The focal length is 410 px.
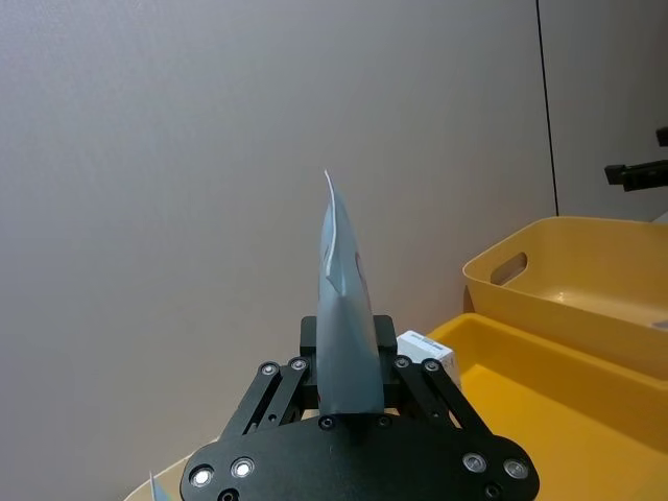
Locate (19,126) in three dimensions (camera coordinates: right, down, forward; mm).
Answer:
(-217, -87, 282)

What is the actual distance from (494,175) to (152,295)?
1.370ft

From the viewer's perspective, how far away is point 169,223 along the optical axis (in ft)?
1.119

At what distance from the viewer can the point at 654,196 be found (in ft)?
2.384

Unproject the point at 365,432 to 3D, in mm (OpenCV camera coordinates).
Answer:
(11, 59, 133)

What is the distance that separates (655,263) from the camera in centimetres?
49.1

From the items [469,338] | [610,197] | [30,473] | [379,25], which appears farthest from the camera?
[610,197]

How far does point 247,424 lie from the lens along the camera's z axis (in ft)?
0.471

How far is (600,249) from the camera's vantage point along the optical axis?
537 mm

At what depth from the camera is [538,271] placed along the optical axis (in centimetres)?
58.2

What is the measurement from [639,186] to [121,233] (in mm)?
453

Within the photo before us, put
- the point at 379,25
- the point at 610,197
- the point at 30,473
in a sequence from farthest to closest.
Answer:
the point at 610,197, the point at 379,25, the point at 30,473

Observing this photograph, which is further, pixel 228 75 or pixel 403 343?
pixel 403 343

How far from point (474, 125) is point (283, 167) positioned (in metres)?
0.249

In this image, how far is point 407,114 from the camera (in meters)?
0.437

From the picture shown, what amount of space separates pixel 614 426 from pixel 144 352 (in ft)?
1.405

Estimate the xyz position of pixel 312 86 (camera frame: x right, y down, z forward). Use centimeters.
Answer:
(-1.9, -15.5, 38.0)

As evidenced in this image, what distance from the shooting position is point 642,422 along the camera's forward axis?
0.350 meters

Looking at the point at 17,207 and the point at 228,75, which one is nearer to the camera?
the point at 17,207

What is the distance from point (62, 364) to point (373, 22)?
0.410 metres

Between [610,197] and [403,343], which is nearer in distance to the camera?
[403,343]

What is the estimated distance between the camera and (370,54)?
40.3 cm

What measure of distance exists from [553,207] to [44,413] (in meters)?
0.639
